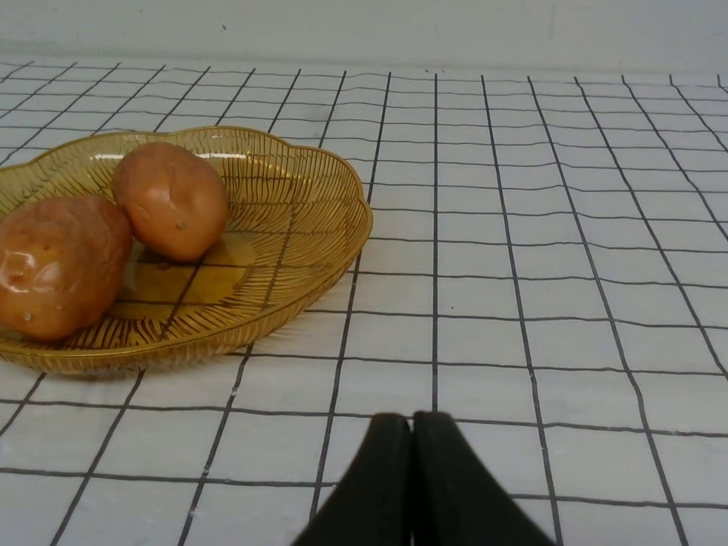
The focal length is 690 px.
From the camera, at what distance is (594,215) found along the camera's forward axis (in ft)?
1.554

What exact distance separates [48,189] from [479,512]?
0.448 meters

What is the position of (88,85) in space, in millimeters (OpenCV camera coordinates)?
(-270, -184, 692)

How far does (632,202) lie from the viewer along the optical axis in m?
0.488

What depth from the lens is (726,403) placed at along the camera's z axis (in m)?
0.320

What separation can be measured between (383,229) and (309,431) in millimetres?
184

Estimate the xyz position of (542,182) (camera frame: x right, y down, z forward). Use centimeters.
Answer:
(13.5, -6.8, 51.5)

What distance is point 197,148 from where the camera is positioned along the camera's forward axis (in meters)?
0.490

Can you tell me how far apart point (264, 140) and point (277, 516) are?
284 mm

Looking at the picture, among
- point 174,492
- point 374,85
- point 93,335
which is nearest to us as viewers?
point 174,492

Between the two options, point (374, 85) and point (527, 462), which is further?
point (374, 85)

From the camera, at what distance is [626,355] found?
1.148 feet

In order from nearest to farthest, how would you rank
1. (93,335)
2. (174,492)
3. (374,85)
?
(174,492) < (93,335) < (374,85)

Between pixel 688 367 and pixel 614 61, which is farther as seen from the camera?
pixel 614 61

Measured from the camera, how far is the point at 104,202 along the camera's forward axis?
0.380m

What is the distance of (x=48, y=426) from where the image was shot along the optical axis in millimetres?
316

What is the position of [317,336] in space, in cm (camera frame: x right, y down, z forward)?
(-2.5, 3.4, 36.7)

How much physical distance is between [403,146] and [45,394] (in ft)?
1.129

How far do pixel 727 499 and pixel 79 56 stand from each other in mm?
752

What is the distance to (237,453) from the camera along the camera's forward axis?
0.300 metres

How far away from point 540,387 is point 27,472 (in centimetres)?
23.1

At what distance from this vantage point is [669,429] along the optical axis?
12.11 inches

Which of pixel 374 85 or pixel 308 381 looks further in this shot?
pixel 374 85
